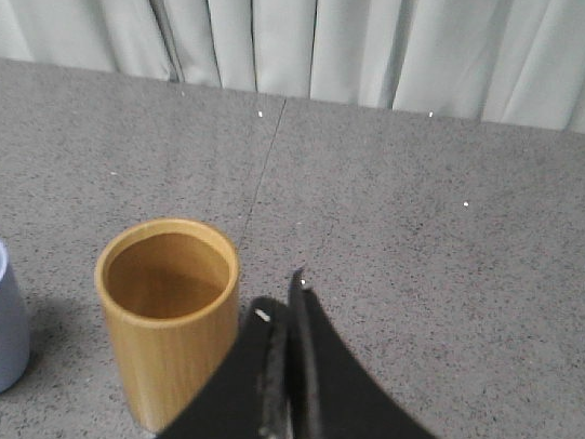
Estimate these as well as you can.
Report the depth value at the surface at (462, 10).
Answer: Seen from the camera, the surface at (462, 10) lies at a depth of 592 millimeters.
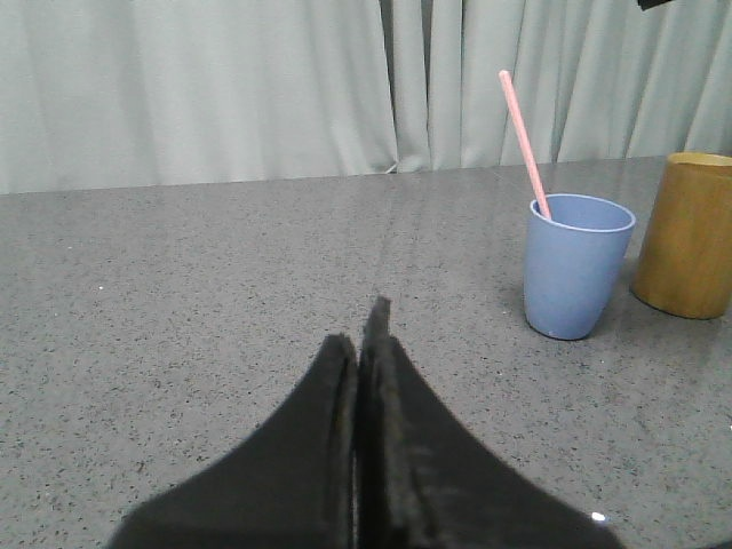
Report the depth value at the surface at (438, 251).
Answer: Seen from the camera, the surface at (438, 251) lies at a depth of 616 millimeters.
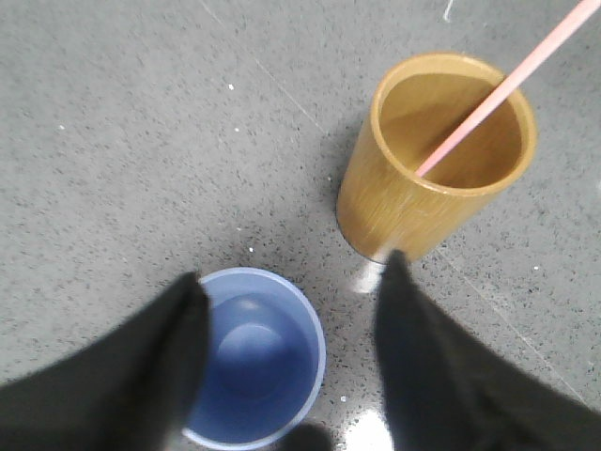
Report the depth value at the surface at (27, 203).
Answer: Seen from the camera, the surface at (27, 203) lies at a depth of 340 millimeters.
